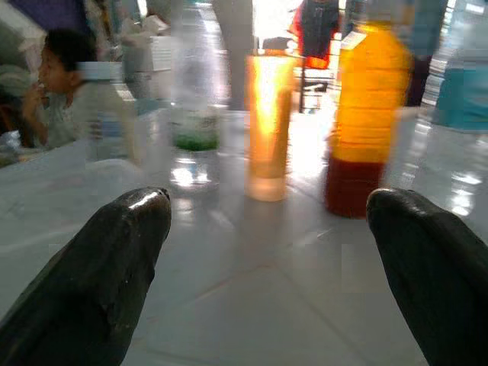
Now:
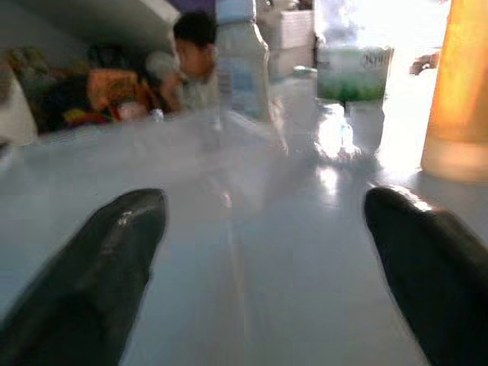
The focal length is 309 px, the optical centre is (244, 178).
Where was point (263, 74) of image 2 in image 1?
[128, 124]
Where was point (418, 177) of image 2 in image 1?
[245, 202]
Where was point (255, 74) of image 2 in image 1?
[121, 124]
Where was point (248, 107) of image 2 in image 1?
[117, 151]
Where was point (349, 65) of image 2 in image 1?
[193, 124]
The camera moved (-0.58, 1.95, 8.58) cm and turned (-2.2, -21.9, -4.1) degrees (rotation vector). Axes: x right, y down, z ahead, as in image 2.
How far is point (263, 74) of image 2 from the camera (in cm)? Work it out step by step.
In image 1: (128, 124)
Lens distortion: small
With the camera's turn undone = (128, 124) rotated by (2.2, 21.9, 4.1) degrees = (255, 112)
Parallax in y = 112 - 74 = 38 px
Pixels from centre = 112 - 178 = -66 px
Depth = (focal length * move down - pixels from centre * move ahead) / parallax = (309 * 1.95 - (-66) * 8.58) / 38 = (602.55 - (-566.28)) / 38 = 1168.83 / 38 = 30.8 cm
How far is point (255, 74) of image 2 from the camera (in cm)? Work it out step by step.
In image 1: (121, 124)
Lens distortion: small
With the camera's turn undone = (121, 124) rotated by (2.2, 21.9, 4.1) degrees = (249, 112)
Parallax in y = 112 - 74 = 38 px
Pixels from centre = 112 - 178 = -66 px
Depth = (focal length * move down - pixels from centre * move ahead) / parallax = (309 * 1.95 - (-66) * 8.58) / 38 = (602.55 - (-566.28)) / 38 = 1168.83 / 38 = 30.8 cm
